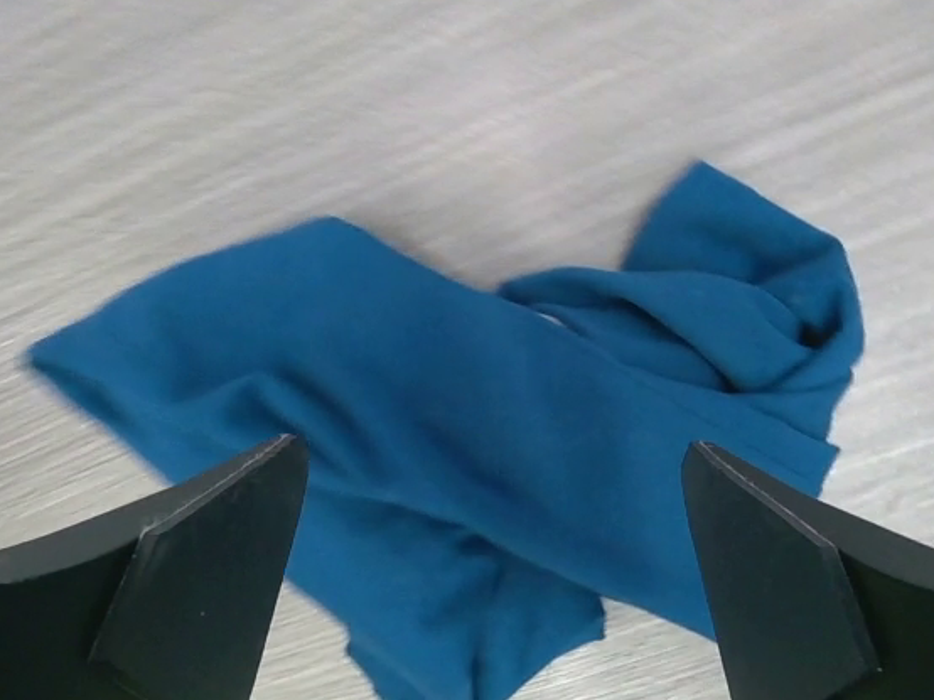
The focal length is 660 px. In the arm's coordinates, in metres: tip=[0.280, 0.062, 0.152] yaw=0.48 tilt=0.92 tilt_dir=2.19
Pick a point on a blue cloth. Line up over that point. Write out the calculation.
Blue cloth: pixel (496, 447)
Going straight down, the gripper lands at: (533, 438)
Error right in the image ≈ -0.013 m
Error up in the image ≈ -0.003 m
Image right, in the arm's axes = (cos(yaw), sin(yaw)) = (cos(0.48), sin(0.48)) = (0.887, 0.462)
Image up, in the arm's axes = (-sin(yaw), cos(yaw)) = (-0.462, 0.887)
Move = error right · image right + error up · image up = -0.013 · (0.887, 0.462) + (-0.003) · (-0.462, 0.887) = (-0.010, -0.009) m
Target = tip + move = (0.280, 0.062) + (-0.010, -0.009) = (0.270, 0.053) m
Length of the move = √((-0.010)² + (-0.009)²) = 0.013 m
Already lined up (within 0.02 m)? 0.013 < 0.02, so yes
